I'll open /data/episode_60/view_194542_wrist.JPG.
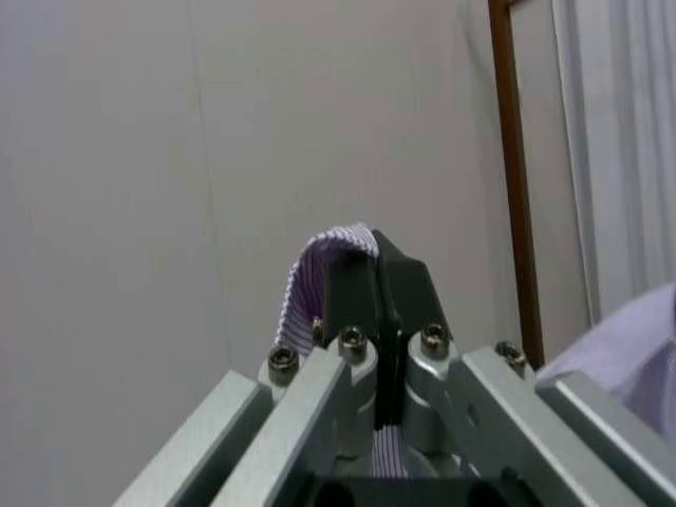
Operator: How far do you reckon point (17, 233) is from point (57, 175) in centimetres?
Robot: 7.8
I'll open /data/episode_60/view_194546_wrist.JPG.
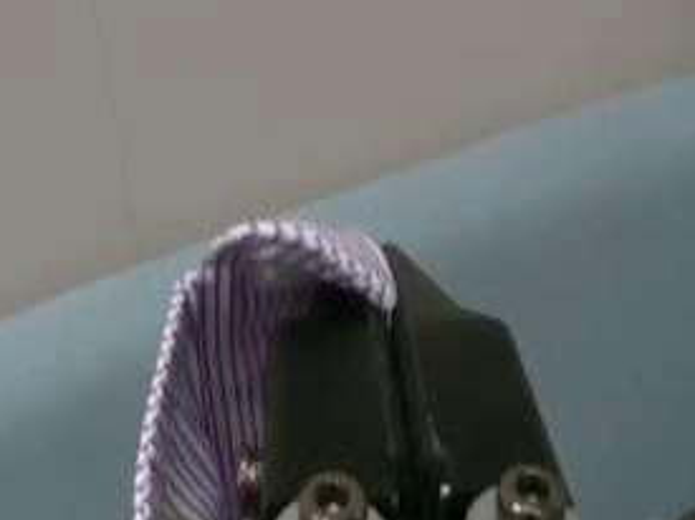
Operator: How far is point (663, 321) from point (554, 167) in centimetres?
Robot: 14.8
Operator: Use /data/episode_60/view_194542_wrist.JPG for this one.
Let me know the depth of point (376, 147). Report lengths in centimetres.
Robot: 74.2
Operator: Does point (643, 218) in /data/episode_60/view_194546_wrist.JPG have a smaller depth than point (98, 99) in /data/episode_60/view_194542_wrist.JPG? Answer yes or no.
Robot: no
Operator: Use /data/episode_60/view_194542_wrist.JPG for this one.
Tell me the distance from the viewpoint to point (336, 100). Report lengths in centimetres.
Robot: 69.6
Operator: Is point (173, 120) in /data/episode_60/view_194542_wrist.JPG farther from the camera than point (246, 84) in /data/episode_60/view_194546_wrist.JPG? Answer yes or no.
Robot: no
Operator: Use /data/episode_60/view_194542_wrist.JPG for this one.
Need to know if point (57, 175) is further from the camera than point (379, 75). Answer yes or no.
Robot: no
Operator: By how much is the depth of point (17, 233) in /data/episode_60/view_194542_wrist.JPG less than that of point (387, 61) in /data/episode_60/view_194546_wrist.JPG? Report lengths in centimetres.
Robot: 22.7
